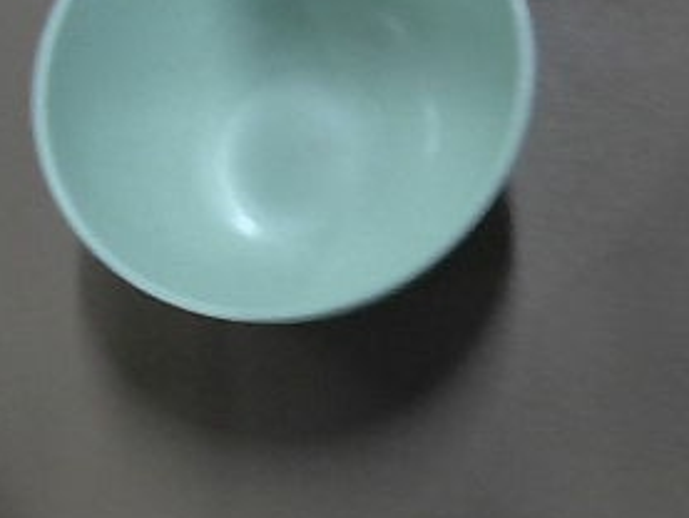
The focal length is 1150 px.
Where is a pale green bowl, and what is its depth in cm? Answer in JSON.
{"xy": [284, 78], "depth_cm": 36.3}
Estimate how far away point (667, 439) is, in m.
0.333
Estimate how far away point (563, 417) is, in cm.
33.8
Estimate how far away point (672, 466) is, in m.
0.331
